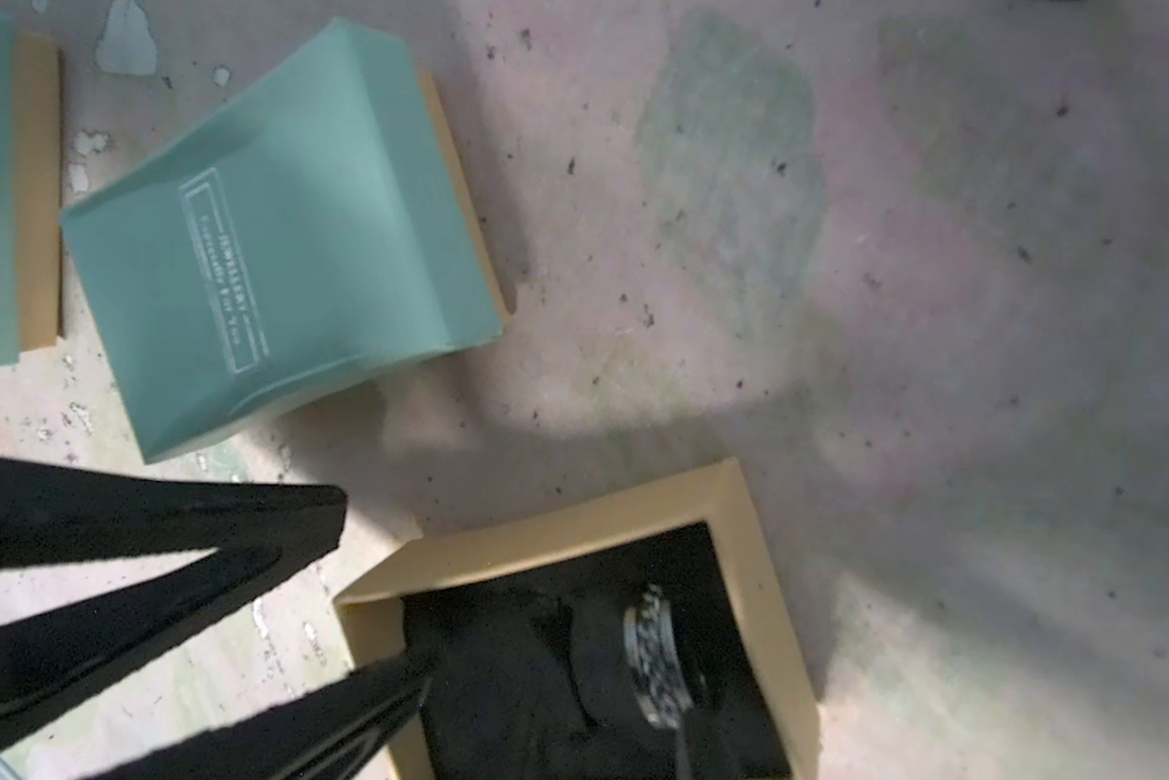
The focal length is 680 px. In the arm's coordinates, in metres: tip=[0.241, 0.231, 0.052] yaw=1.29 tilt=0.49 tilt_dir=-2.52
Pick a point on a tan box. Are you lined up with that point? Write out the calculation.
Tan box: pixel (761, 608)
Spot straight below the gripper: (643, 655)
Error right in the picture ≈ 0.018 m
Error up in the picture ≈ 0.009 m
Picture right, in the arm's axes = (cos(yaw), sin(yaw)) = (cos(1.29), sin(1.29)) = (0.277, 0.961)
Picture up, in the arm's axes = (-sin(yaw), cos(yaw)) = (-0.961, 0.277)
Move = error right * picture right + error up * picture up = 0.018 * (0.277, 0.961) + 0.009 * (-0.961, 0.277) = (-0.004, 0.020) m
New position = tip + move = (0.241, 0.231) + (-0.004, 0.020) = (0.237, 0.251) m
Distance to move = sqrt((-0.004)^2 + 0.020^2) = 0.02040 m
Lined up (within 0.02 m)? 0.02040 >= 0.02, so no
